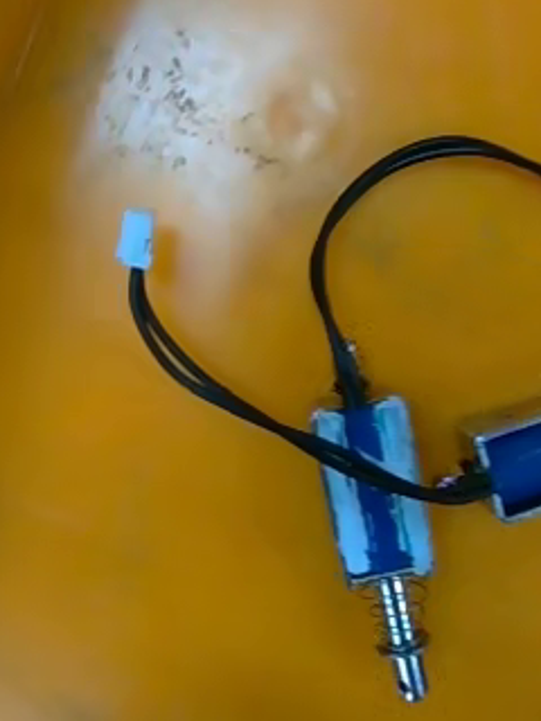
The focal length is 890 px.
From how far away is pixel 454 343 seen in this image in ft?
0.50

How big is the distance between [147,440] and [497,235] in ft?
0.23

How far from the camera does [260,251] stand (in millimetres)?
150

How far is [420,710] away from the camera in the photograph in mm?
159

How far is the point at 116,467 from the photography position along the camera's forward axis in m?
0.15

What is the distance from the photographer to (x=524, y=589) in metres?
0.16

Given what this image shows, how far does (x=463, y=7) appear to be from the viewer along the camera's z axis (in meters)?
0.14

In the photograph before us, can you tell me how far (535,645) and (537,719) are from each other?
0.01 meters

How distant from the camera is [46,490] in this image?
155 millimetres

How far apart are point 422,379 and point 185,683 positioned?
0.226 feet

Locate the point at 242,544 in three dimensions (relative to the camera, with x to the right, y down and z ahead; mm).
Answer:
(-5, 32, 155)

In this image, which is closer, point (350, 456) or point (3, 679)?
point (350, 456)

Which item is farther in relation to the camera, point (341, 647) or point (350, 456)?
point (341, 647)

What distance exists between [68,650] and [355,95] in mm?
108

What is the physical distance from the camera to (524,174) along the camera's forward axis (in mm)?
148

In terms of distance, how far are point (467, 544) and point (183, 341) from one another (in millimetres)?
61

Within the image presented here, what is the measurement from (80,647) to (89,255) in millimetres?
69

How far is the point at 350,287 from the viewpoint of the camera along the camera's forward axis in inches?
5.93

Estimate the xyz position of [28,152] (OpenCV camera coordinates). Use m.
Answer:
(-0.040, -0.034, 0.149)

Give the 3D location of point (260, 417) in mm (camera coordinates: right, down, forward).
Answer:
(-2, 9, 142)
